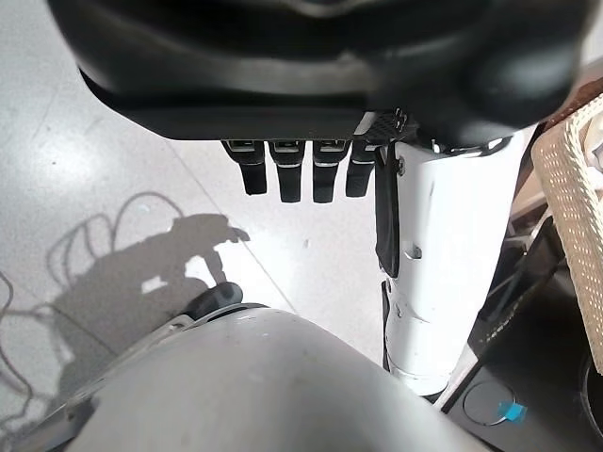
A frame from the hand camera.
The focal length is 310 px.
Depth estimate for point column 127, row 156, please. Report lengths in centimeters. About 54.8 cm
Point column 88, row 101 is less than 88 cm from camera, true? Yes
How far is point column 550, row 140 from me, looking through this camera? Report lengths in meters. About 0.426 m
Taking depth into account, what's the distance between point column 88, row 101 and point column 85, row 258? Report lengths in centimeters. About 27.3 cm
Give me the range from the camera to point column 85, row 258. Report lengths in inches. About 20.6 in
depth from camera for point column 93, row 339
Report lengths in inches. About 20.6 in
